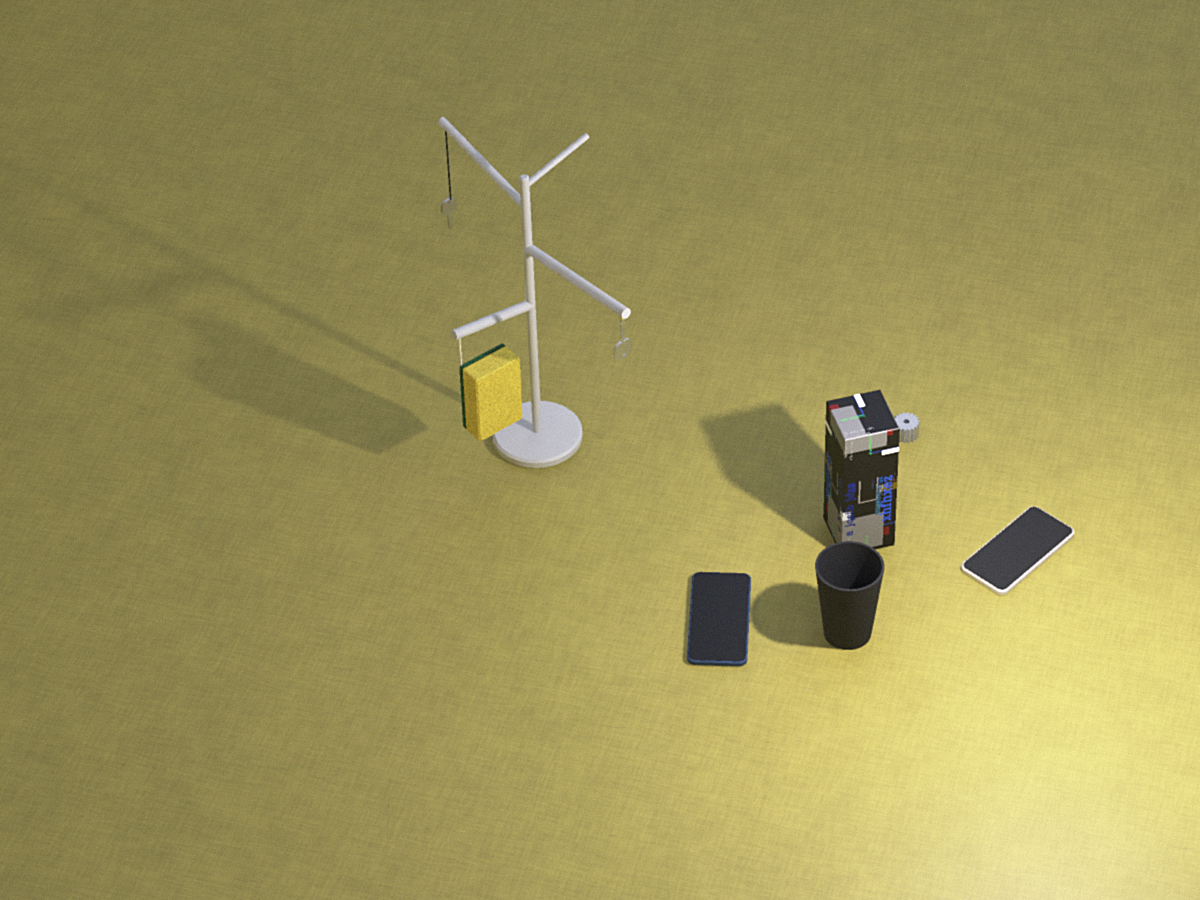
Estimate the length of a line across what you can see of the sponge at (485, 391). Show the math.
True size: about 7.4 cm
Edge pixels: (461, 393), (520, 390)
Size in the image = sqrt((520 - 461)^2 + (393 - 390)^2) = 59 px
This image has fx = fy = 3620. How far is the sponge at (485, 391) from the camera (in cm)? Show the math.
Distance = focal length * true size / size in the image = 3620 * 7.4 / 59 = 454.0 cm
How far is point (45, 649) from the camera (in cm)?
426.4
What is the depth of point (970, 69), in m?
5.001
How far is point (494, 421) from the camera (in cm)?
436.4
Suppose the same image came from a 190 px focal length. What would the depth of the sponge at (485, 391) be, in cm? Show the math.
Distance = focal length * true size / size in the image = 190 * 7.4 / 59 = 23.8 cm
